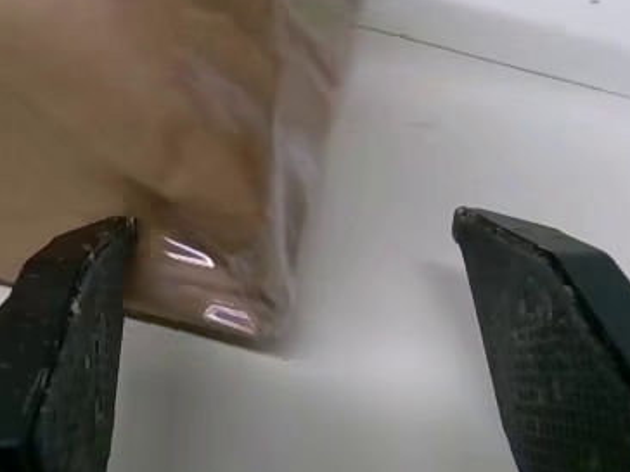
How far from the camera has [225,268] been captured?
10.3 centimetres

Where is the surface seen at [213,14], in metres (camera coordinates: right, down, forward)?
(-0.012, -0.027, 0.080)

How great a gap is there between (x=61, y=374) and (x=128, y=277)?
0.133 ft

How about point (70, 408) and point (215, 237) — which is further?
point (215, 237)

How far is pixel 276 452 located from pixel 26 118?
62mm

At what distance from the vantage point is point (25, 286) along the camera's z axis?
74mm

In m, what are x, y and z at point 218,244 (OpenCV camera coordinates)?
(-0.014, 0.001, 0.100)

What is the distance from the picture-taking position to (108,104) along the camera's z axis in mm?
88

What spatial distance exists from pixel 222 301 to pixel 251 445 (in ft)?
0.072

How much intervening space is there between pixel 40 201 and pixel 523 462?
74 mm

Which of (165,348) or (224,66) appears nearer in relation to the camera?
(224,66)

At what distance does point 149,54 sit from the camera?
0.084 m

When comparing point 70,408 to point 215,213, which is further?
point 215,213

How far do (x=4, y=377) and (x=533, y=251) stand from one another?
0.200ft

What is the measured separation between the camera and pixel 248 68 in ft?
0.270

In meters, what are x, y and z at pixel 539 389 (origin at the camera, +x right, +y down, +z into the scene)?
(0.025, 0.017, 0.082)

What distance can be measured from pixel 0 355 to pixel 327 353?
6.2 cm

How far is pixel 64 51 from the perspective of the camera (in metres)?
0.084

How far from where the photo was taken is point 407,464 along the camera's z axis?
0.108 m

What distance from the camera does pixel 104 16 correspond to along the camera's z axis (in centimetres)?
8.2

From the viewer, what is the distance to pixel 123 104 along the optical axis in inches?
3.44
